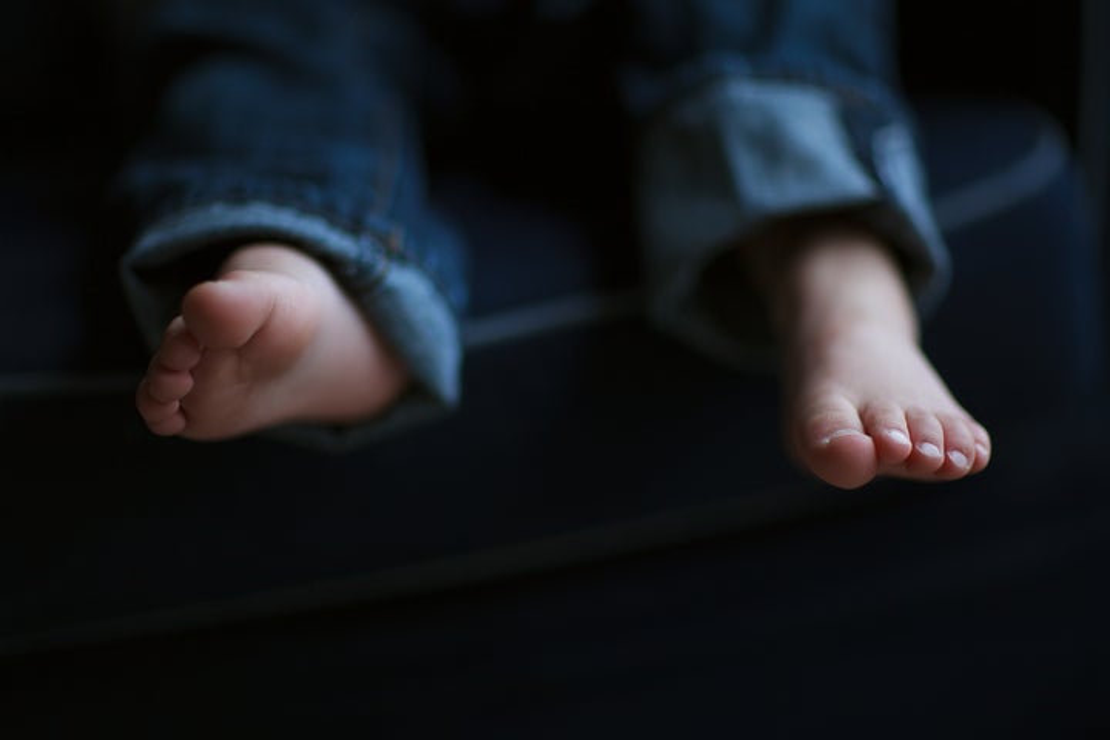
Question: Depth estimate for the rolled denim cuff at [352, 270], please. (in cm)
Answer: Looks like 51.7cm.

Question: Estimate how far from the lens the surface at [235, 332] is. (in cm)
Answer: It's roughly 46.1cm from the lens.

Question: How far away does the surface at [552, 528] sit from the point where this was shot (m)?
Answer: Looks like 0.628m.

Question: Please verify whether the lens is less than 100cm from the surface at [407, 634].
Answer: yes

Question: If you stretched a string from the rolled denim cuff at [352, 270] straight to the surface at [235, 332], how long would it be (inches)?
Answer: Estimated: 2.5in.

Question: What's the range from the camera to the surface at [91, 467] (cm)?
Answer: Maybe 56.5cm.

